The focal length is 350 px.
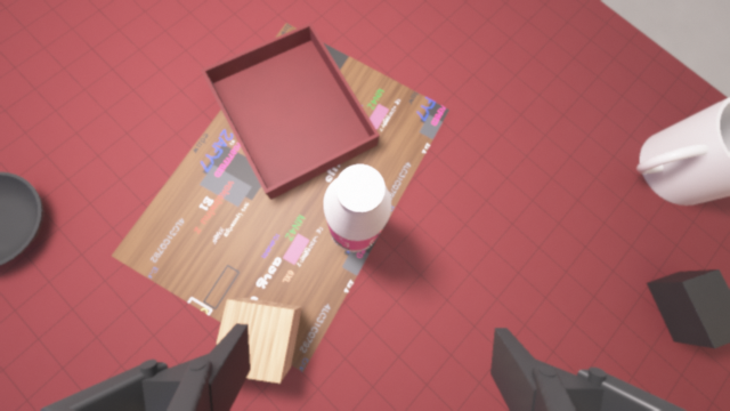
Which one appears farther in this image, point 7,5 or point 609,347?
point 7,5

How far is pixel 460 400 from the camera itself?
0.32 metres

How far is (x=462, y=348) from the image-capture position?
33.4 cm

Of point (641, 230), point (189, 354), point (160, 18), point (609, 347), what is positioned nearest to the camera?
point (189, 354)

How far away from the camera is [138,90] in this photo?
0.38m

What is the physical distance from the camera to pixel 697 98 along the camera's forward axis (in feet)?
1.36

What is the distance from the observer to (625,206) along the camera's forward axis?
0.38 metres

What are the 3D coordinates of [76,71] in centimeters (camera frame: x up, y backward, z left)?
(14.6, -37.8, 31.3)

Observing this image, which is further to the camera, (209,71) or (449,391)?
(209,71)

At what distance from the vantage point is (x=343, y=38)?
1.333ft

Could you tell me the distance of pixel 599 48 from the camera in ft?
1.39

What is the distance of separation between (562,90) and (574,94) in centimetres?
1.4

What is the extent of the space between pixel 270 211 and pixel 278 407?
180 mm

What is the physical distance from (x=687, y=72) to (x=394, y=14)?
363 mm

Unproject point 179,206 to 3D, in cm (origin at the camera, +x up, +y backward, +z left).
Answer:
(-0.1, -34.8, 18.6)

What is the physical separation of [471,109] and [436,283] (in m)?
0.20

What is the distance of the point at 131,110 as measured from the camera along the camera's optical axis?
371 millimetres
